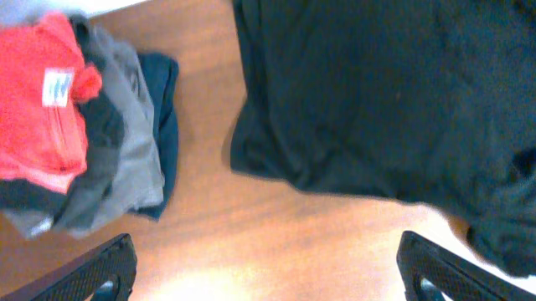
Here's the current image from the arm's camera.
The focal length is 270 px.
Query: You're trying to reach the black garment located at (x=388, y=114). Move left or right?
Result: Right.
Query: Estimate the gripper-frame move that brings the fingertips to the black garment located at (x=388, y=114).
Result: Right 7.4 inches, then down 2.5 inches, then forward 13.3 inches.
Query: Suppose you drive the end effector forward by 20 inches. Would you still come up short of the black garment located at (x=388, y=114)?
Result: No
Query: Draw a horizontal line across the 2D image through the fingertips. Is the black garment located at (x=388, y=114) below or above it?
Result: Above.
